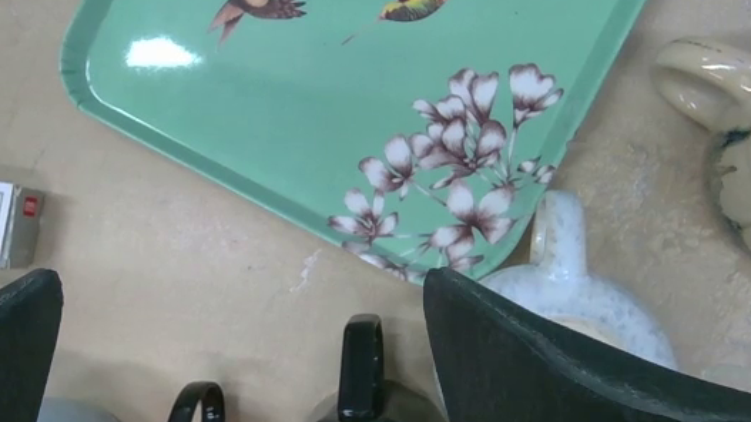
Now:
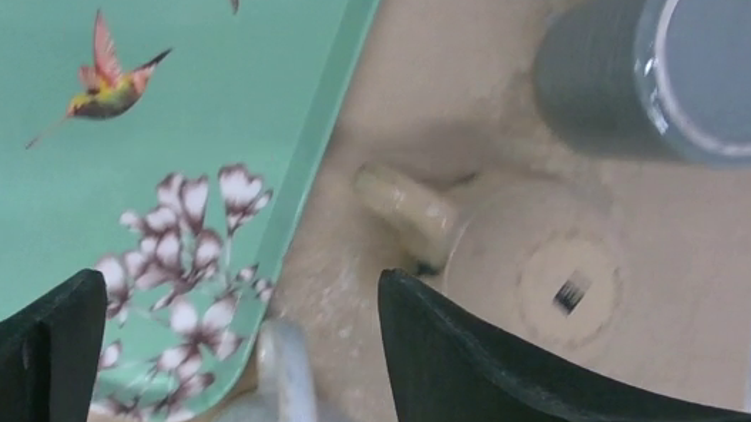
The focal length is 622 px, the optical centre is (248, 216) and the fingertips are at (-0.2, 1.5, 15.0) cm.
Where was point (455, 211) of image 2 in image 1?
out of view
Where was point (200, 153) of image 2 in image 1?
[492, 52]
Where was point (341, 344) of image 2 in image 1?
[626, 248]
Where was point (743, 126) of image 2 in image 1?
out of view
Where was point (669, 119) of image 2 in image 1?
out of view
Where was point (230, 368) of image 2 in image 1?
[501, 246]
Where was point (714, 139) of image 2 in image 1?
out of view
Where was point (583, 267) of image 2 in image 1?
out of view
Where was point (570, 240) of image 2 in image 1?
out of view
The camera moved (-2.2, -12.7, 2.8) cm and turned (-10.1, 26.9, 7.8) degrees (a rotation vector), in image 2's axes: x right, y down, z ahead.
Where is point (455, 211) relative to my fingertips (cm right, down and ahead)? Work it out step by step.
Same point in image 1: out of view, so can't triangulate
Depth by eye ~ 27.5 cm
Right of the camera = (x - centre x) * depth / focal length = (455 - 248) * 27.5 / 622 = 9.2 cm
Down from the camera = (y - centre y) * depth / focal length = (211 - 216) * 27.5 / 622 = -0.2 cm
Offset = (right, down, depth) - fingertips = (9.2, -0.2, 27.5) - (-0.2, 1.5, 15.0) = (9.4, -1.7, 12.5) cm
Between the fingers? no
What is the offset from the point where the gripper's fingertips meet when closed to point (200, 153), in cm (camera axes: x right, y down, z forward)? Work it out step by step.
Same point in image 1: (492, 52)
Lens distortion: small
Corrected for the turn = (492, 52) rotated by (10.1, -26.9, -7.8) degrees = (162, -72)
Shift in y = -72 - 153 = -225 px
Pixels from centre = -72 - 216 = -288 px
Depth = (focal length * move down - pixels from centre * move ahead) / shift = (622 * (-12.7) - (-288) * 2.8) / (-225) = (-7899.4 - (-806.4)) / (-225) = -7093 / (-225) = 31.5 cm
Right of the camera = (x - centre x) * depth / focal length = (200 - 248) * 31.5 / 622 = -2.4 cm
Down from the camera = (y - centre y) * depth / focal length = (153 - 216) * 31.5 / 622 = -3.2 cm
Offset = (right, down, depth) - fingertips = (-2.4, -3.2, 31.5) - (-0.2, 1.5, 15.0) = (-2.2, -4.7, 16.5) cm
Between the fingers? no
